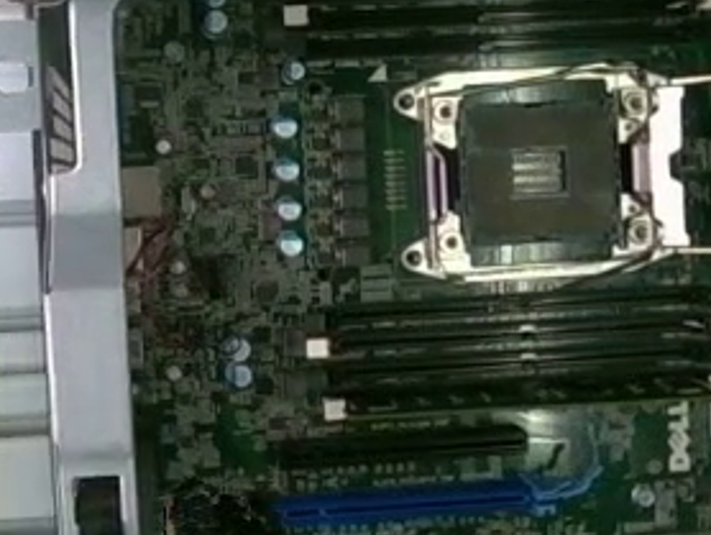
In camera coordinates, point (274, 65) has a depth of 35.6 centimeters.
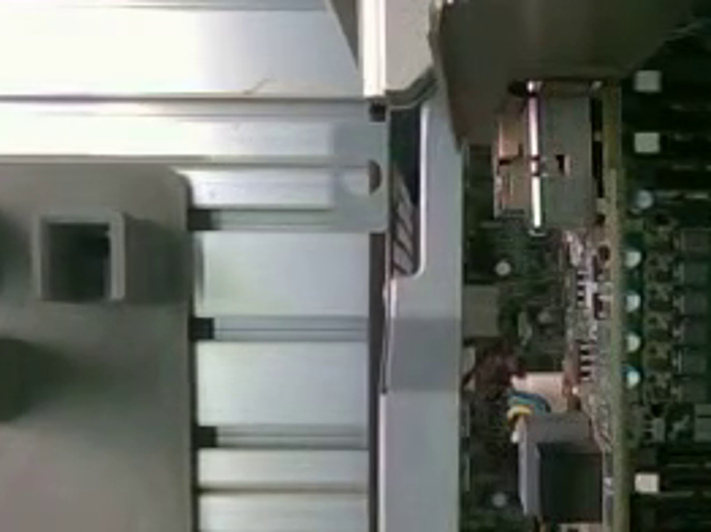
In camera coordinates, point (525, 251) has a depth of 37.0 centimeters.
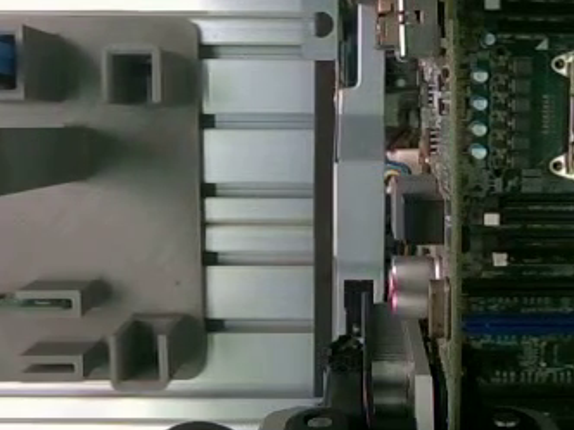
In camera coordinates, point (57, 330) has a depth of 41.1 centimeters.
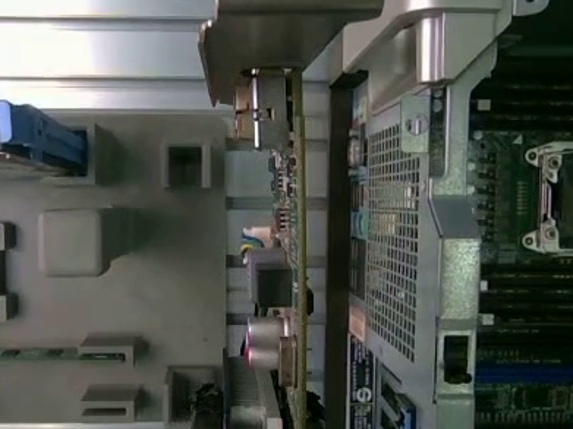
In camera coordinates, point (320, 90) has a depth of 39.7 centimeters.
